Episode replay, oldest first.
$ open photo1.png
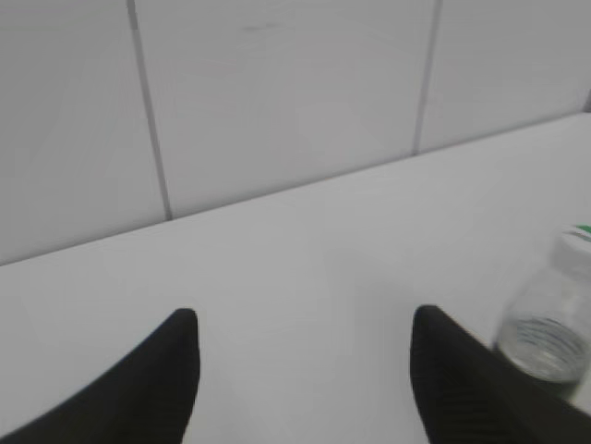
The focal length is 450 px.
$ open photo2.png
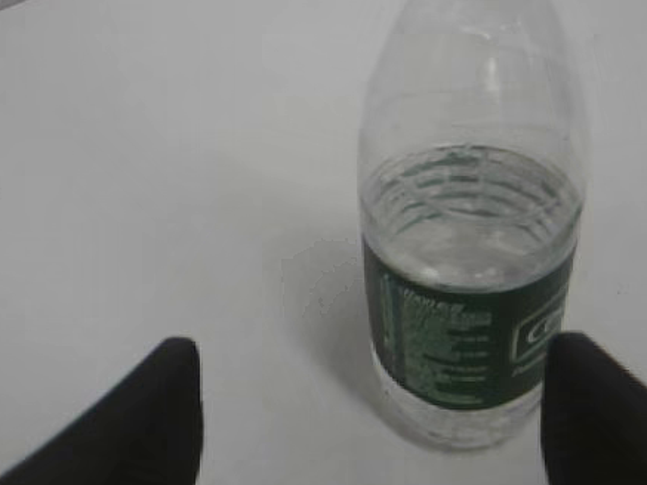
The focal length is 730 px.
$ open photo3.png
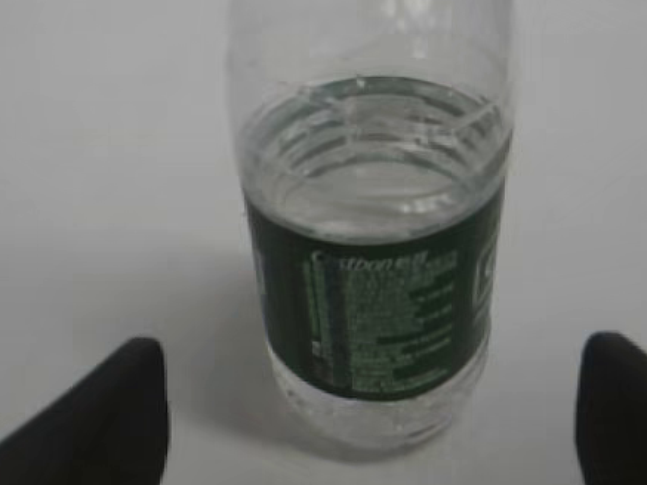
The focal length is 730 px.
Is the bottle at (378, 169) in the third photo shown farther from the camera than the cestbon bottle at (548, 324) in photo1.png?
No.
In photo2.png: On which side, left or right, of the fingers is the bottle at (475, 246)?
Right.
